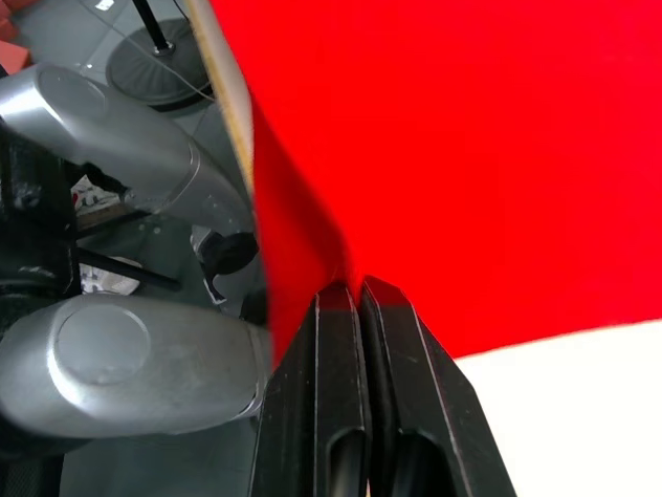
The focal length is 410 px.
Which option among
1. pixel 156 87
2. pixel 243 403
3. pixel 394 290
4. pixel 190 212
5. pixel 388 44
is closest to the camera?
pixel 394 290

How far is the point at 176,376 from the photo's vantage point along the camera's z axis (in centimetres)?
28.6

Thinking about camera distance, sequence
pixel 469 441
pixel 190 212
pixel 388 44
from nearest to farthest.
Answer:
pixel 469 441 < pixel 388 44 < pixel 190 212

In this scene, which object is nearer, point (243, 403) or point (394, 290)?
point (394, 290)

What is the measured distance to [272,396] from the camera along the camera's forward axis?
0.061 metres

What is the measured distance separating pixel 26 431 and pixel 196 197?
0.299 meters

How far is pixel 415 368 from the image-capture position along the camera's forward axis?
6.4cm

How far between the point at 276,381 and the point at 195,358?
0.263m

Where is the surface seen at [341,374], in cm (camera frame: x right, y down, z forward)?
(0.2, 1.9, 6.2)

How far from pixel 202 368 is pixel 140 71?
42.21 inches

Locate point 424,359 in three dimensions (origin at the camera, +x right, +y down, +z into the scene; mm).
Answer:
(15, 18, 66)

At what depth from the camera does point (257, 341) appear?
14.69 inches

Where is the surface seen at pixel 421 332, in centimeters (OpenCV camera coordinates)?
(1.5, 1.4, 7.0)

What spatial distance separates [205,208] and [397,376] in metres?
0.483

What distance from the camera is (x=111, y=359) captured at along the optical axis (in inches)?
10.07

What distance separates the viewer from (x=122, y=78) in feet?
3.629

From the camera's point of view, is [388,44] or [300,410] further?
[388,44]

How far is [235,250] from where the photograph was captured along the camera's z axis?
619 millimetres

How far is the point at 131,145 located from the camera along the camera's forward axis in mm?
394

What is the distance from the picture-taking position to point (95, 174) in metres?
0.390

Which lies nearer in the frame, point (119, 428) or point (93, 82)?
point (119, 428)

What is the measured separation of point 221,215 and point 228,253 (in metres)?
0.091

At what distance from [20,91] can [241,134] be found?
11.55 inches
